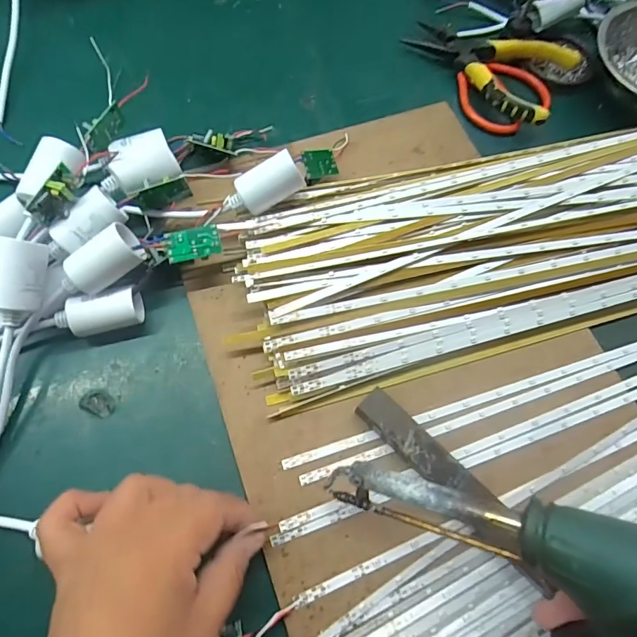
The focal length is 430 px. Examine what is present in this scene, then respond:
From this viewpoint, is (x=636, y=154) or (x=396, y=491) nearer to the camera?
(x=396, y=491)

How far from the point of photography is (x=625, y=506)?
268 millimetres

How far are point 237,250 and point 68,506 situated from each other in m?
0.183

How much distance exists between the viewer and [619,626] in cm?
16.5

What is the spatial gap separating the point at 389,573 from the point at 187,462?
13.8 cm

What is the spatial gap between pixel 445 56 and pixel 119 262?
33.6cm

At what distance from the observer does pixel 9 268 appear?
25.2 cm

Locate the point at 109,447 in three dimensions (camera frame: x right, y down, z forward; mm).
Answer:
(-134, 82, 275)

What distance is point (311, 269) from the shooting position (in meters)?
0.283

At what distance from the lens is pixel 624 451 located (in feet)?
0.927

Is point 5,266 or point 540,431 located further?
point 540,431

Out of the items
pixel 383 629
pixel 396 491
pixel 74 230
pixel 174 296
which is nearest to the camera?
pixel 396 491

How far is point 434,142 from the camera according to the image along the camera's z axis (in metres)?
0.368

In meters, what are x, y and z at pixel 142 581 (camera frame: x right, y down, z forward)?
(-0.073, 0.110, 0.179)

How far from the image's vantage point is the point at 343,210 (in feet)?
0.991

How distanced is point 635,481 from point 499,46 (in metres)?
0.367

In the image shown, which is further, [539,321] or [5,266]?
[539,321]

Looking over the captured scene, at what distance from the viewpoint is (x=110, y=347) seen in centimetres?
29.9

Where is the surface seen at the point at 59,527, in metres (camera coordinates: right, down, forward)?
(-0.127, 0.103, 0.212)

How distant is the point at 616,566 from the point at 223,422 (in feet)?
0.695

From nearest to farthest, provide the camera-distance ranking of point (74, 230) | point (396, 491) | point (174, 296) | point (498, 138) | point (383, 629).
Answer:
point (396, 491) → point (383, 629) → point (74, 230) → point (174, 296) → point (498, 138)

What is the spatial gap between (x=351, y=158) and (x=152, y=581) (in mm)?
317

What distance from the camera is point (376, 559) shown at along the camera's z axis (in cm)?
25.5
